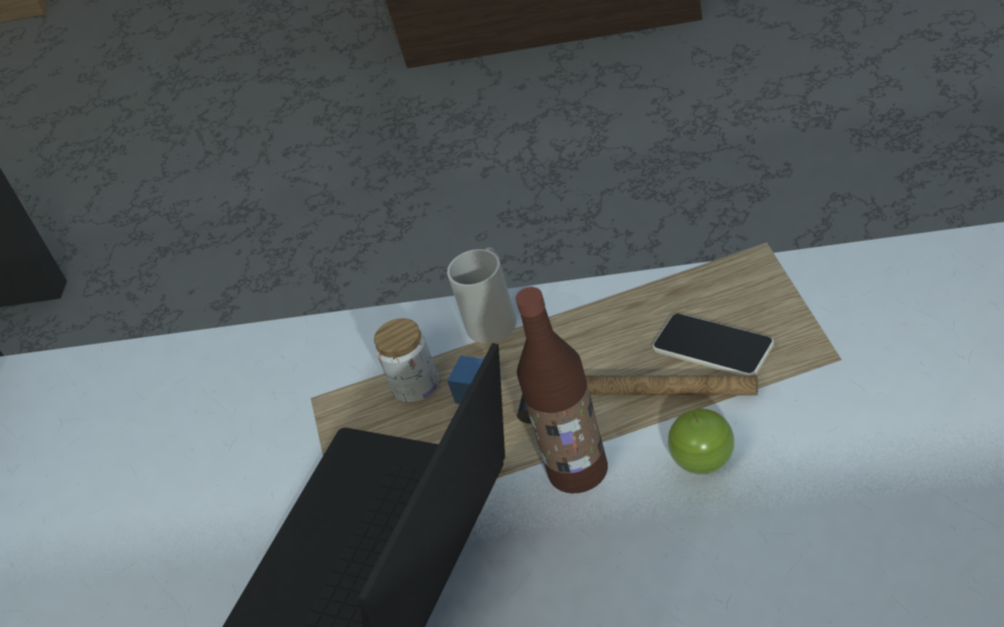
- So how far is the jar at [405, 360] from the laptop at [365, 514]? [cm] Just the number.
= 21
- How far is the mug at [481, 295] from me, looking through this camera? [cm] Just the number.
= 188
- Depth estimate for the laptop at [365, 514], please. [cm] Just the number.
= 175
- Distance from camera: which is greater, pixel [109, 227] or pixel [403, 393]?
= pixel [109, 227]
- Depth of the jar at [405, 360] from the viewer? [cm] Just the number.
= 183
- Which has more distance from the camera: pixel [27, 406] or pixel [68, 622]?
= pixel [27, 406]
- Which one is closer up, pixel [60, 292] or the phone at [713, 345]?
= phone at [713, 345]
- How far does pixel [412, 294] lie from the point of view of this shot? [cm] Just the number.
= 300
